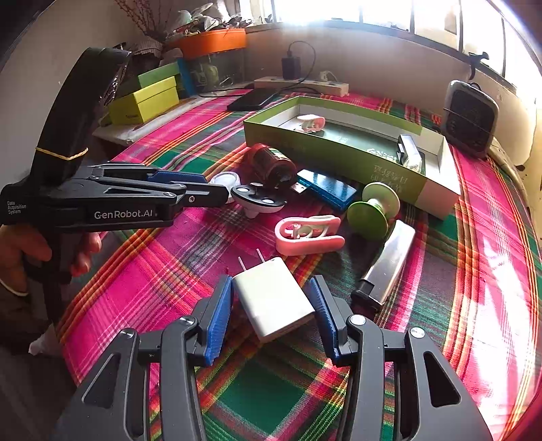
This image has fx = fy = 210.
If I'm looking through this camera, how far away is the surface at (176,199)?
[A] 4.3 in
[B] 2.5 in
[A] 4.3 in

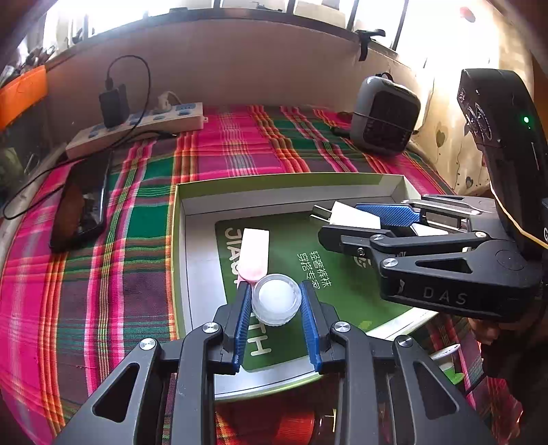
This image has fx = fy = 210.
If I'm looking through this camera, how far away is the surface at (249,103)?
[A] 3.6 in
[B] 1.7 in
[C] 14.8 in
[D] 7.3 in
[C] 14.8 in

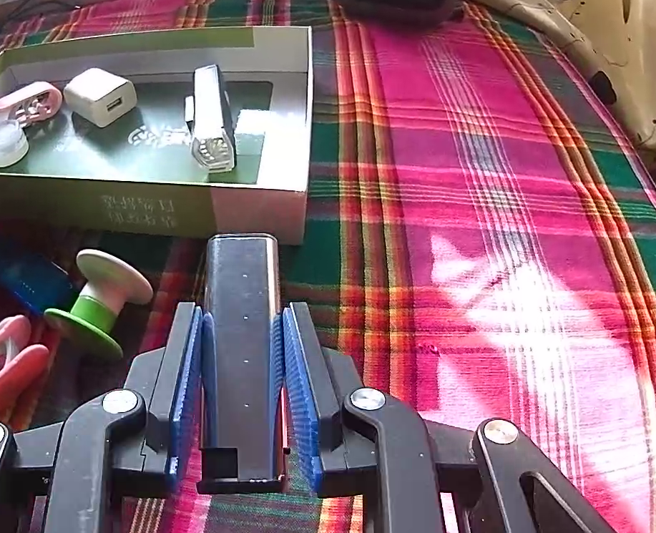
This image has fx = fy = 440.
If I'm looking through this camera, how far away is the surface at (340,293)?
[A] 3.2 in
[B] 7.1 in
[B] 7.1 in

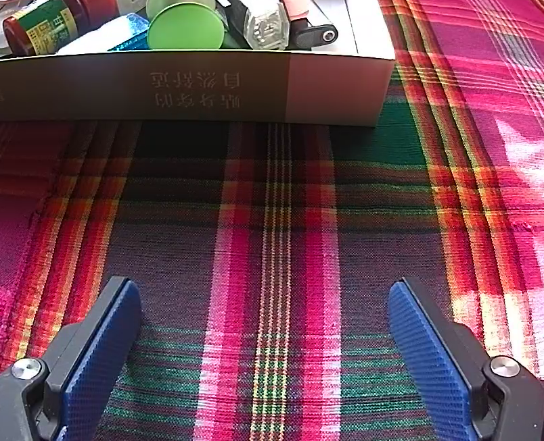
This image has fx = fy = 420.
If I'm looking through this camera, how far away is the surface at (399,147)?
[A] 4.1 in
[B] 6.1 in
[B] 6.1 in

